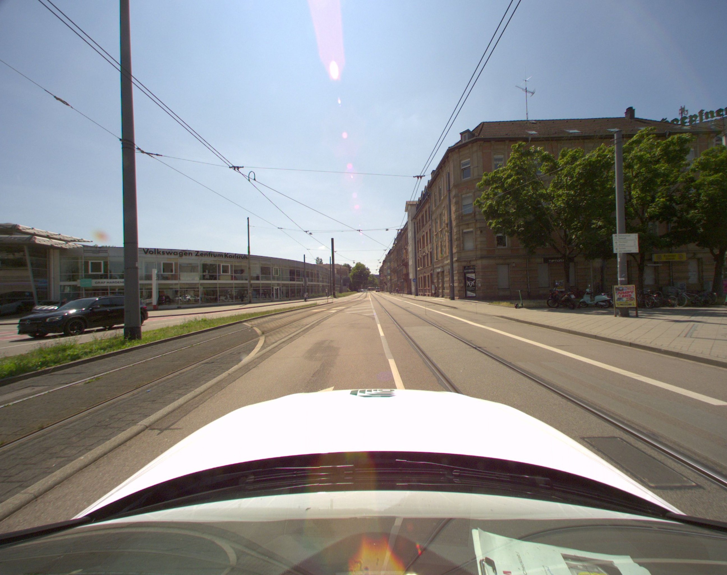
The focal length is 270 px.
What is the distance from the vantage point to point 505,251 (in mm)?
26104

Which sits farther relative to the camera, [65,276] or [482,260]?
[65,276]

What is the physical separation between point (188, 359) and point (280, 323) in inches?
266

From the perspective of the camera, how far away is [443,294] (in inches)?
1352

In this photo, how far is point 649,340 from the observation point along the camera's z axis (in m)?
6.69

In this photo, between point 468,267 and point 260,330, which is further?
point 468,267

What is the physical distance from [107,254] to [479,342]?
133 ft

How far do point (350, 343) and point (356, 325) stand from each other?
12.6ft

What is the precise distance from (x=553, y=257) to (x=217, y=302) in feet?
131

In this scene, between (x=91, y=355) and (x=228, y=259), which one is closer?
(x=91, y=355)

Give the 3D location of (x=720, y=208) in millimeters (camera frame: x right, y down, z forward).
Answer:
(22640, -4920, 17479)

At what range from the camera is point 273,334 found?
952 cm

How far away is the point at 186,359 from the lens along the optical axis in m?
6.26

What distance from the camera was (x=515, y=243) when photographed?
26.2m

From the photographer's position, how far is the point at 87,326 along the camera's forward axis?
39.5 feet

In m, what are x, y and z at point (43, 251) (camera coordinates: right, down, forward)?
(-35.18, -3.63, 29.39)

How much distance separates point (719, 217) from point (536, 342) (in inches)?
901

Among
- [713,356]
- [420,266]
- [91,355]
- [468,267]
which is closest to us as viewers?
[713,356]

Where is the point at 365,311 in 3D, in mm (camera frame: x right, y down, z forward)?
(-246, 1734, 18465)

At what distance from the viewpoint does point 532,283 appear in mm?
26224

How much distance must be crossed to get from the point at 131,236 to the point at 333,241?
51.2 meters

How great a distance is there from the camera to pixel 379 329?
10204 millimetres

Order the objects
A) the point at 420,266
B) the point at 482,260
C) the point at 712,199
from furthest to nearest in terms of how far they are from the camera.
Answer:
1. the point at 420,266
2. the point at 482,260
3. the point at 712,199
